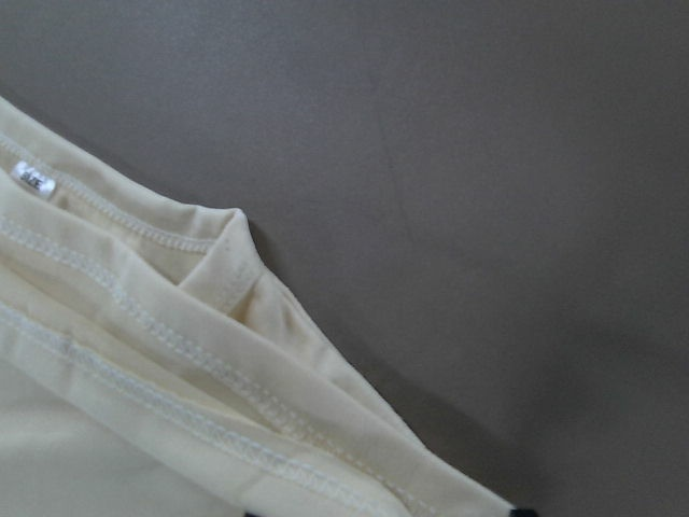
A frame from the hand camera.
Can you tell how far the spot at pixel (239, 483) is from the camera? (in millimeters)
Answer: around 153 mm
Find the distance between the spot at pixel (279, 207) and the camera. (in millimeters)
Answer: around 170 mm
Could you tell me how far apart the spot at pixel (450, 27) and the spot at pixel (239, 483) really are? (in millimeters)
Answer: around 160 mm
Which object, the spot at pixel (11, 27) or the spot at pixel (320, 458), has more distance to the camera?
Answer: the spot at pixel (11, 27)
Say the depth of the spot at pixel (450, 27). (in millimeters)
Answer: around 164 mm
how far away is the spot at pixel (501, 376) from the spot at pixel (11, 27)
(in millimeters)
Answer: around 226 mm
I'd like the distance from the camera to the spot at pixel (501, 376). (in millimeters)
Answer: around 153 mm
